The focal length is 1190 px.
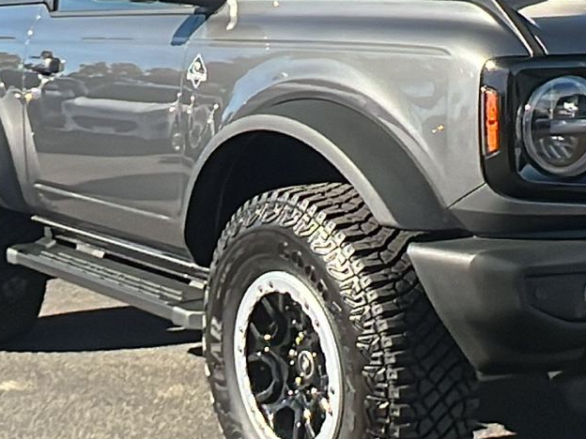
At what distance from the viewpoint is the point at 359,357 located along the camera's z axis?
9.87 feet

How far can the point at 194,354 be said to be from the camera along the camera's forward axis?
5142 millimetres

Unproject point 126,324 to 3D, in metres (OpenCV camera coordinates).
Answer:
(-0.77, 0.49, 5.79)

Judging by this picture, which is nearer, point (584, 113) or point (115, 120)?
point (584, 113)

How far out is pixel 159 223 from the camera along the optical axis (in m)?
4.09

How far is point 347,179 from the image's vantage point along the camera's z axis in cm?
308

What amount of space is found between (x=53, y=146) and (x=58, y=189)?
167 millimetres

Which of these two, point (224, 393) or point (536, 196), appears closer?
point (536, 196)

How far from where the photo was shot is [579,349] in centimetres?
282

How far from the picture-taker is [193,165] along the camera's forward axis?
380cm

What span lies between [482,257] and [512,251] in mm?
73

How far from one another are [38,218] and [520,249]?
2741 mm

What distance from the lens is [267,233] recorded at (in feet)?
10.8

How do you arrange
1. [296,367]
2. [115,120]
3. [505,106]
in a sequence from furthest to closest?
[115,120]
[296,367]
[505,106]

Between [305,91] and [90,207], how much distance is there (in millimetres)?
1454

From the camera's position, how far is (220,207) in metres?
3.88

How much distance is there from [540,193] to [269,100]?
0.93 metres

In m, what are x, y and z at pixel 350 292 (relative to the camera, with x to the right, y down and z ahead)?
(0.15, 0.18, 3.01)

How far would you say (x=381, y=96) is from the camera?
312cm

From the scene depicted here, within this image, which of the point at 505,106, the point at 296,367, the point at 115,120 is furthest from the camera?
the point at 115,120

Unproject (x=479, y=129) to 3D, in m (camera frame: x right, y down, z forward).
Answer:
(0.44, -0.21, 2.82)

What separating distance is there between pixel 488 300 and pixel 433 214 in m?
0.30

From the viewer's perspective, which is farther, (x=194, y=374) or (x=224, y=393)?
(x=194, y=374)
